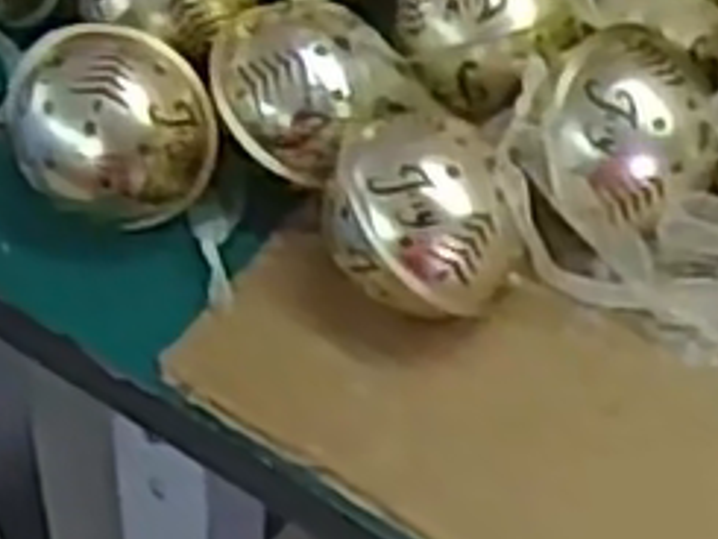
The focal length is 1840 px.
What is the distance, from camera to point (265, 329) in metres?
0.526

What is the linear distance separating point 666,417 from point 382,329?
8.4cm

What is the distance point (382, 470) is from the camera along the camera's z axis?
19.74 inches

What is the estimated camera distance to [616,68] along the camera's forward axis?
52.1 cm

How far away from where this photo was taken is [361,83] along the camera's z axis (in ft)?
1.751

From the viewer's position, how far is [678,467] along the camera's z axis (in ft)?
1.655

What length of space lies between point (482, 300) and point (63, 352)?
0.121 metres

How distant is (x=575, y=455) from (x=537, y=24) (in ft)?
0.424

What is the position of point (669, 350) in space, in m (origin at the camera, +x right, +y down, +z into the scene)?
(0.087, 0.023, 0.526)

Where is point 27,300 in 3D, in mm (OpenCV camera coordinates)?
(-97, 9, 535)

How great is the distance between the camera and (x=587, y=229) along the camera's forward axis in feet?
1.716

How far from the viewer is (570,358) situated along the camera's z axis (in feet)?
1.730

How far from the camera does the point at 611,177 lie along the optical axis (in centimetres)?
52.2

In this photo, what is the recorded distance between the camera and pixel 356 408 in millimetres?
520

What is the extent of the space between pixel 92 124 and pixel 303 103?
61 millimetres

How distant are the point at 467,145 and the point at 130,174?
97 mm

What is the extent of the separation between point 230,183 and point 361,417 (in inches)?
3.53

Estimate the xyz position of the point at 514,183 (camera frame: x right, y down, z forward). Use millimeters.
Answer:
(42, -24, 508)
